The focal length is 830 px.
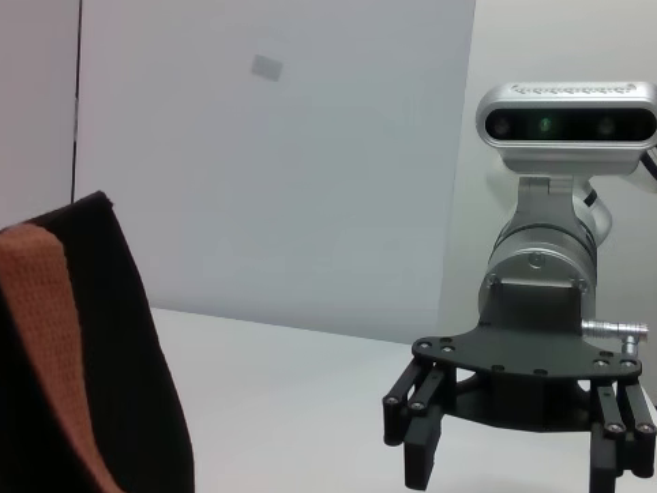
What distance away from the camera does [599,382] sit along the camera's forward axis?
1.129 ft

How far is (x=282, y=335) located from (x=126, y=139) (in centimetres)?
27.1

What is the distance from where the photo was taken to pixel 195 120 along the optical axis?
0.867 metres

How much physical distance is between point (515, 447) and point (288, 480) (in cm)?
17.7

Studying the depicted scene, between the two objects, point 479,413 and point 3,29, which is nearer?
point 479,413

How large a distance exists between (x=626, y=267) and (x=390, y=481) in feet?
5.015

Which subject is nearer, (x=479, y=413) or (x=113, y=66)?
(x=479, y=413)

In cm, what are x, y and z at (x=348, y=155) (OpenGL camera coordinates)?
(2.0, 9.2, -84.0)

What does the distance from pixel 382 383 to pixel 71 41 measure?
482mm

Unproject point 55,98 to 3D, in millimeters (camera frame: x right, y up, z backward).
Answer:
(-277, 150, -853)

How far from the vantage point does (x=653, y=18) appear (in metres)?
1.678

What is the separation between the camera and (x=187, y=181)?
0.879 meters

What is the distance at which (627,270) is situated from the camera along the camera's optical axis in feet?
6.241

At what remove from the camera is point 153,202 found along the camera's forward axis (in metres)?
0.889

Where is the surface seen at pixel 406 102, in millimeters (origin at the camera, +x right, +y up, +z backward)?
(77, 143, -818)

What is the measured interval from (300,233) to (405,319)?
0.141 metres

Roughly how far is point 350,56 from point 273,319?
0.937 feet

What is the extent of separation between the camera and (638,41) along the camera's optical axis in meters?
1.691

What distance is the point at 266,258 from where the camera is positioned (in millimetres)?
875

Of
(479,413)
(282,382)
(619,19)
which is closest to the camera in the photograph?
(479,413)

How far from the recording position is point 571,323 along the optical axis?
396 mm

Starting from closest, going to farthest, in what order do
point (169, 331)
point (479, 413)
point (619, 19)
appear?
point (479, 413)
point (169, 331)
point (619, 19)
